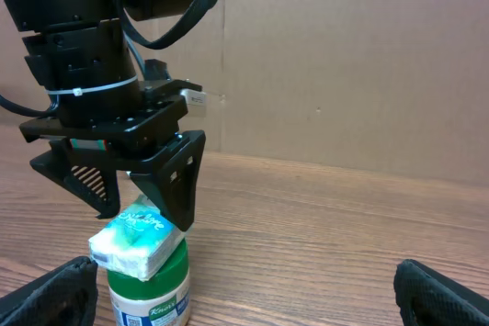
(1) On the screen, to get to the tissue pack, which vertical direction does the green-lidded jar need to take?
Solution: up
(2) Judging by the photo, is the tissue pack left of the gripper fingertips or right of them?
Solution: left
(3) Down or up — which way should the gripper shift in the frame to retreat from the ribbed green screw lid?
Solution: up
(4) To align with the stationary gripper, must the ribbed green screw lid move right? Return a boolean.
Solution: true
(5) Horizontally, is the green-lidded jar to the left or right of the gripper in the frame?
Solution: left
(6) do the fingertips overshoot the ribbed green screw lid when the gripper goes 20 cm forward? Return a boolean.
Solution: true
